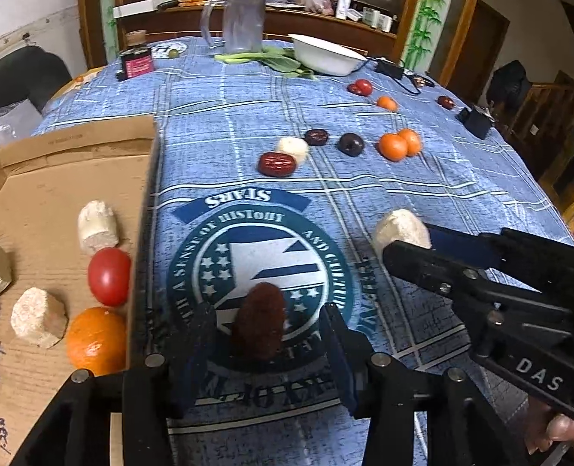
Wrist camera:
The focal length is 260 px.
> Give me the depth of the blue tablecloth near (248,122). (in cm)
I'd estimate 26.4 cm.
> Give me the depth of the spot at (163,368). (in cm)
The depth is 6.7 cm.
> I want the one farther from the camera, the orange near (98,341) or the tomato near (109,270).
The tomato is more distant.
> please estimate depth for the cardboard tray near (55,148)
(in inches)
That's 6.8 in.
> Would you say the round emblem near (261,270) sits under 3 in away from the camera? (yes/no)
No.
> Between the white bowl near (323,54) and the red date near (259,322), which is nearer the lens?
That's the red date.
